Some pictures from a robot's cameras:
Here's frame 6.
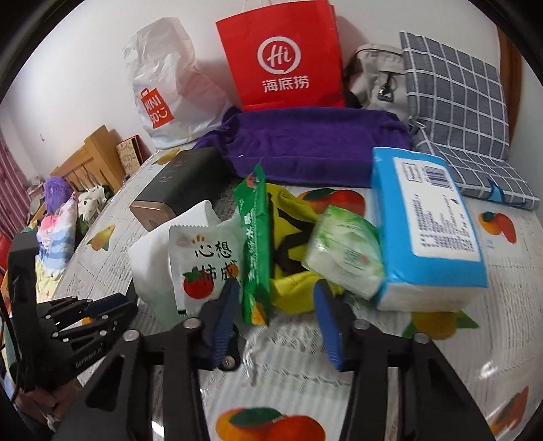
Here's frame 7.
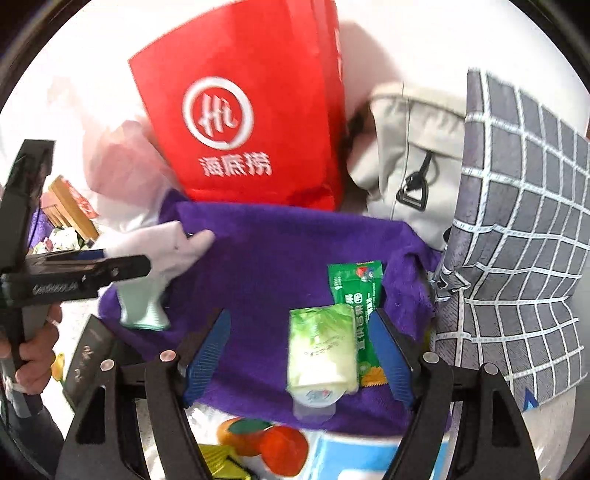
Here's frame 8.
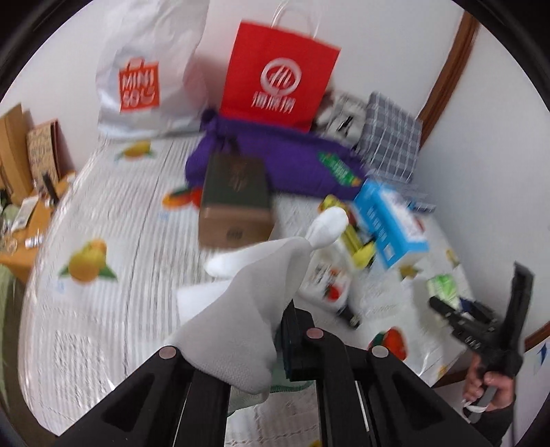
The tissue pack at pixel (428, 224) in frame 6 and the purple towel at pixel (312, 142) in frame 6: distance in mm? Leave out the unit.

254

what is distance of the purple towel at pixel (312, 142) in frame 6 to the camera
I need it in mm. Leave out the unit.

328

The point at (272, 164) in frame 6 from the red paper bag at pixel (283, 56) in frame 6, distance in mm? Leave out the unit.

257

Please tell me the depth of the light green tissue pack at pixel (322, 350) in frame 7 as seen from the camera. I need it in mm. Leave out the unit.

162

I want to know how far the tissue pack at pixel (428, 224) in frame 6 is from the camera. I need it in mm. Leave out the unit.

124

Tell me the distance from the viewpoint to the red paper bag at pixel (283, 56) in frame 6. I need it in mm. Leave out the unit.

300

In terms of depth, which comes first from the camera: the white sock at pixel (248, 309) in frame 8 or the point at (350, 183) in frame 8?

white sock at pixel (248, 309) in frame 8

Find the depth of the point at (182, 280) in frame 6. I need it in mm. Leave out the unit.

132

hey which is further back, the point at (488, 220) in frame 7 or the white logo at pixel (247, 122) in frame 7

white logo at pixel (247, 122) in frame 7

